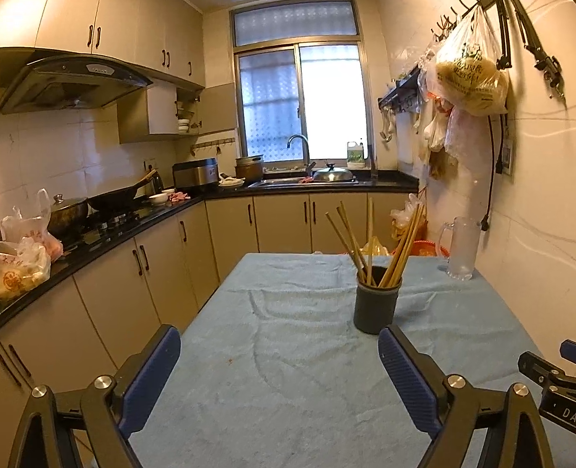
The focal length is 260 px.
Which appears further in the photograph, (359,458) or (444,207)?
(444,207)

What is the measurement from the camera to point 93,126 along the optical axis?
1.21 m

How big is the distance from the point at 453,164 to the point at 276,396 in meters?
1.10

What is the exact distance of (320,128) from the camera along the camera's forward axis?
208.4 cm

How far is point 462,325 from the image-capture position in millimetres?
400

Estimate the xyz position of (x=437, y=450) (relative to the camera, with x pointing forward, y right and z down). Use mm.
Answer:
(38, 38, 52)

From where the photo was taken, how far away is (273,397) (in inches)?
12.01

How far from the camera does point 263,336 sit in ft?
1.43

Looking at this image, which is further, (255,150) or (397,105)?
(255,150)

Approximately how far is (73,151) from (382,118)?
7.270 feet

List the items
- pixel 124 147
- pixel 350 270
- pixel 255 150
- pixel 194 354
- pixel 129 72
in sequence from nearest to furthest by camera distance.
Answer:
pixel 194 354, pixel 350 270, pixel 129 72, pixel 124 147, pixel 255 150

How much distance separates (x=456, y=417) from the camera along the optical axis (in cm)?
4.8

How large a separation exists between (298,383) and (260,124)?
2.23m

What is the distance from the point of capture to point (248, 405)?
0.957 ft

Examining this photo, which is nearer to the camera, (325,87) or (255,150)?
(325,87)

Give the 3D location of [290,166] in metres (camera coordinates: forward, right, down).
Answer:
(2.207, 0.026, -0.591)

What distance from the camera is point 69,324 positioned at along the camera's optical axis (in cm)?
62.8

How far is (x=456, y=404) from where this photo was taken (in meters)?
0.05

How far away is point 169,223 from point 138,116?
2.698 ft

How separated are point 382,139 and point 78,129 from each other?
219.1 centimetres

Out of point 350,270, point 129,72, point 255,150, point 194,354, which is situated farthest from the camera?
point 255,150

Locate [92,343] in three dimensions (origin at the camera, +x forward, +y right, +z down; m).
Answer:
(0.720, -0.760, 0.409)

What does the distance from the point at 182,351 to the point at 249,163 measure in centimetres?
173.4
